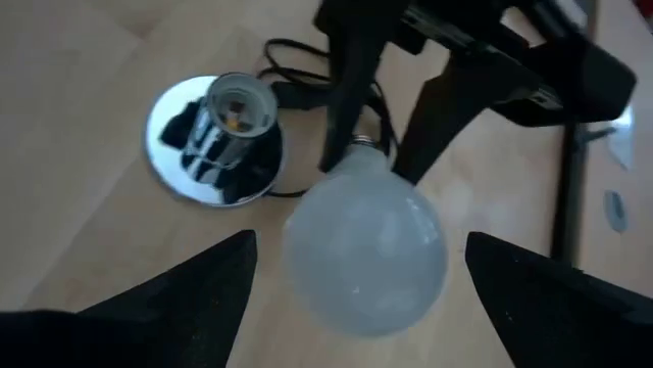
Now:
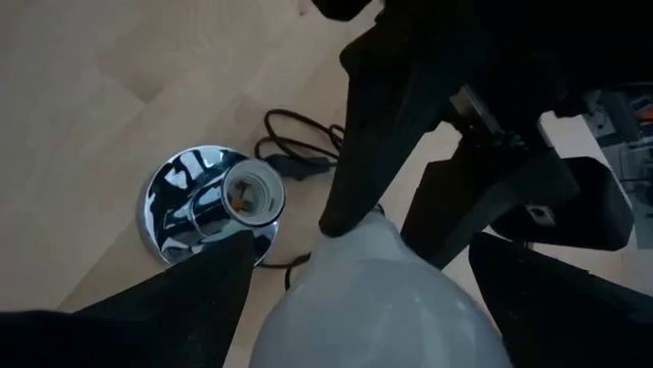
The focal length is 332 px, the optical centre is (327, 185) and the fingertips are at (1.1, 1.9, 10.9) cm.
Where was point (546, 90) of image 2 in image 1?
out of view
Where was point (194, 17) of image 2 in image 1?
out of view
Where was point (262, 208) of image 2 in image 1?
[257, 123]
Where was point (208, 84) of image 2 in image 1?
[203, 16]
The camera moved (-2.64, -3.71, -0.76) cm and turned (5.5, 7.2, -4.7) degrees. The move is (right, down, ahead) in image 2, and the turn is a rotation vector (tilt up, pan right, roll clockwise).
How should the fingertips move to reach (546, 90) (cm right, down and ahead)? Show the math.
Match in image 1: out of view, so can't triangulate
Estimated depth: about 12.2 cm
Right of the camera: about 8.2 cm
Down from the camera: about -3.5 cm
Offset = (right, down, depth) - fingertips = (8.2, -3.5, 12.2) - (1.1, 1.9, 10.9) = (7.1, -5.4, 1.3) cm
If I closed now, would that point be between the fingertips? no
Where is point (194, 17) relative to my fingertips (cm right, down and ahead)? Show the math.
Match in image 1: out of view, so can't triangulate
Estimated depth: about 28.2 cm
Right of the camera: about -11.4 cm
Down from the camera: about -14.4 cm
Offset = (right, down, depth) - fingertips = (-11.4, -14.4, 28.2) - (1.1, 1.9, 10.9) = (-12.5, -16.3, 17.3) cm
If I closed now, would that point be between the fingertips? no
